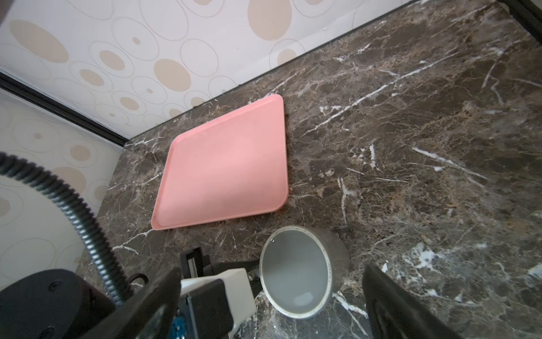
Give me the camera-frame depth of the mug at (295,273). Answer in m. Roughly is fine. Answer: 0.19 m
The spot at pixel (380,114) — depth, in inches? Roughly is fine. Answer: 13 in
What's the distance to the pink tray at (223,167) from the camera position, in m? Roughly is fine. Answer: 0.45 m
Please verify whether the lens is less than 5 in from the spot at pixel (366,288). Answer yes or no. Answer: yes
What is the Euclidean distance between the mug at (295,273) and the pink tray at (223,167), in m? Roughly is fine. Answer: 0.31 m
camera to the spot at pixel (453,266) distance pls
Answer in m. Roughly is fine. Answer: 0.21 m
